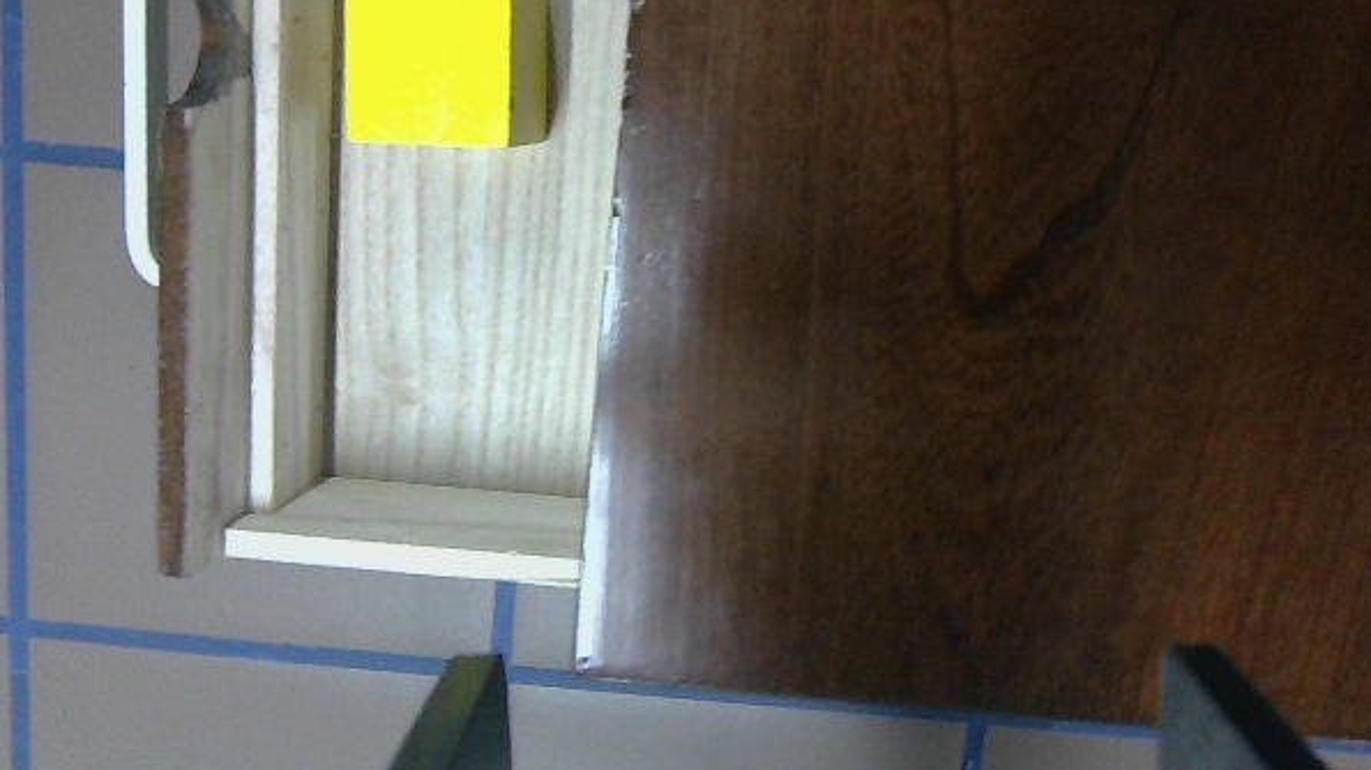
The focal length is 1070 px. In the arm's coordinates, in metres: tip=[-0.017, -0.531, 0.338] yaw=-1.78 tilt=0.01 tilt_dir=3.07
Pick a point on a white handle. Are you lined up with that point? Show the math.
White handle: pixel (146, 84)
Spot straight below the gripper: (792, 442)
Error right in the picture ≈ -0.199 m
Error up in the picture ≈ 0.105 m
Picture right, in the arm's axes = (cos(yaw), sin(yaw)) = (cos(-1.78), sin(-1.78)) = (-0.208, -0.978)
Picture up, in the arm's axes = (-sin(yaw), cos(yaw)) = (0.978, -0.208)
Move = error right · picture right + error up · picture up = -0.199 · (-0.208, -0.978) + 0.105 · (0.978, -0.208) = (0.144, 0.173) m
New position = tip + move = (-0.017, -0.531) + (0.144, 0.173) = (0.127, -0.358) m
Length of the move = √(0.144² + 0.173²) = 0.225 m
Lined up (within 0.02 m)? 0.225 ≥ 0.02, so no
